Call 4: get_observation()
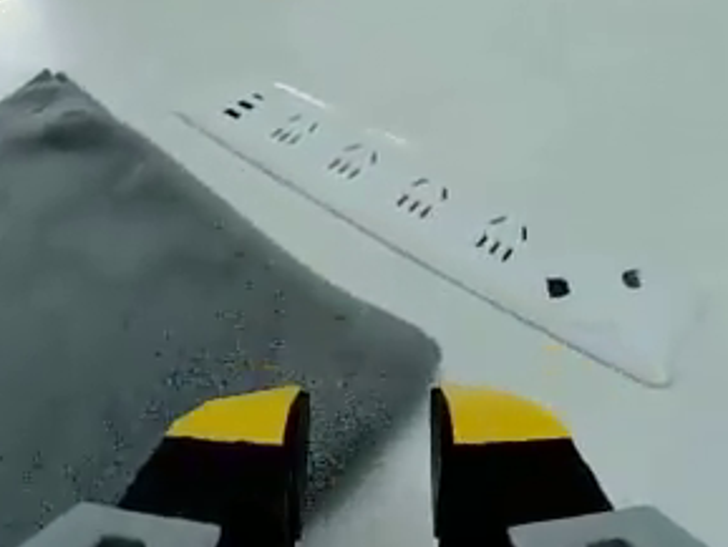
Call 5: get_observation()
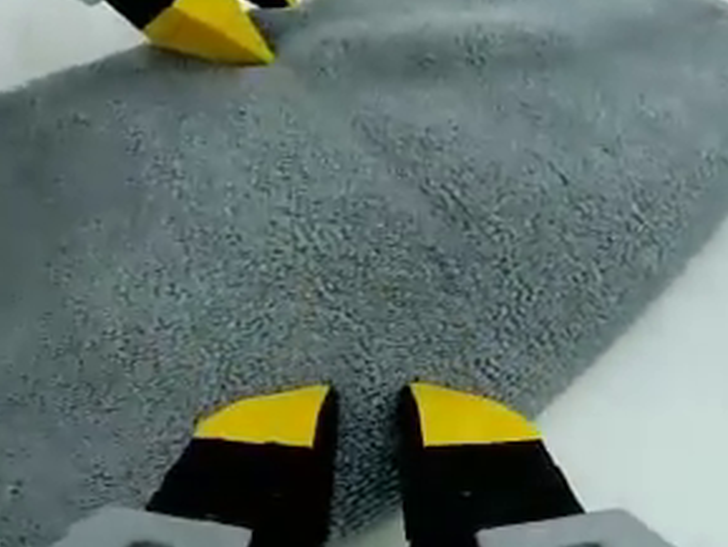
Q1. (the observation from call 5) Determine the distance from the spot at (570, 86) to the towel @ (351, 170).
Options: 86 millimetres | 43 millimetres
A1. 86 millimetres

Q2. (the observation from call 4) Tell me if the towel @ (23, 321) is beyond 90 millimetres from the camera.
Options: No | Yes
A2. Yes

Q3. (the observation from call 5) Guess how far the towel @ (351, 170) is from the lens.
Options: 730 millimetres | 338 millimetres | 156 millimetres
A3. 156 millimetres

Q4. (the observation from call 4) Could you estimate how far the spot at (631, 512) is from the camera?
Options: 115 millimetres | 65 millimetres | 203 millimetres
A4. 65 millimetres

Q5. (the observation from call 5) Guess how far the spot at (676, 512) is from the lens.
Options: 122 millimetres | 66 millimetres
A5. 122 millimetres

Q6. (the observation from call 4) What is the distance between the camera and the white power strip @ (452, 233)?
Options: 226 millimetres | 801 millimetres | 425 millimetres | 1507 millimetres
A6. 226 millimetres

